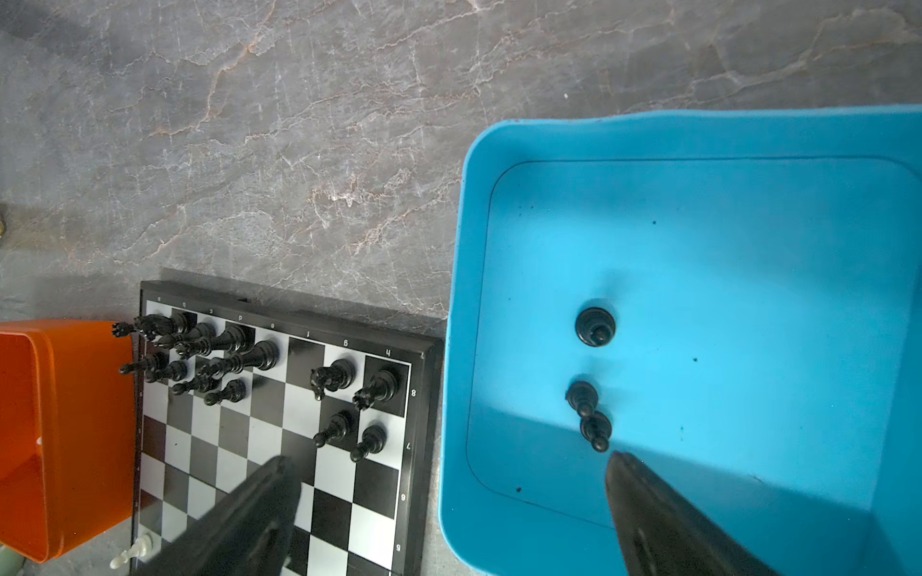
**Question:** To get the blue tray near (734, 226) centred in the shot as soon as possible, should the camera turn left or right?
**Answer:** right

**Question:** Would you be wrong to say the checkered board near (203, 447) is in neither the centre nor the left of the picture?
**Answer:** yes

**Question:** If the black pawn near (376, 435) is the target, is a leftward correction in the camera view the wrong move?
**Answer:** no

